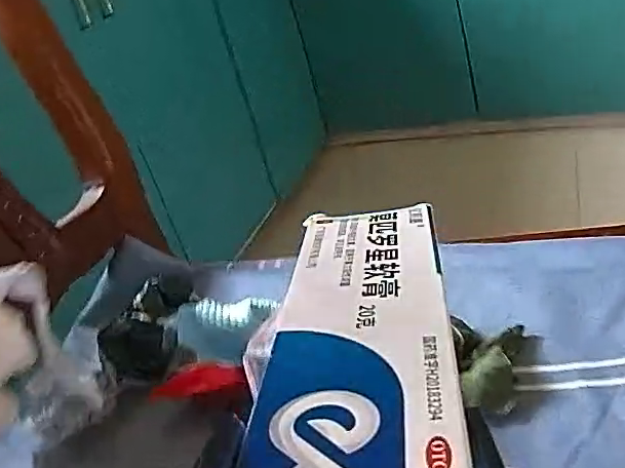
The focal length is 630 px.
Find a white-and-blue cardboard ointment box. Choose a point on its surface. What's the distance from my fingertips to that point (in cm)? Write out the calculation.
Where the fingertips would meet: at (361, 443), depth ≈ 12.9 cm
White-and-blue cardboard ointment box: at (355, 466), depth ≈ 10.3 cm
Ahead = object depth - fingertip depth = 10.3 - 12.9 = -2.6 cm
Right of the fingertips ≈ -0.1 cm
Down from the fingertips ≈ -0.3 cm
Distance = √(ahead² + right² + down²) = √((-2.6)² + (-0.1)² + (-0.3)²) = 2.6 cm
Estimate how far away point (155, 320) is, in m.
0.384
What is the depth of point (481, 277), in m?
0.385
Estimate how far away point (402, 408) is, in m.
0.116
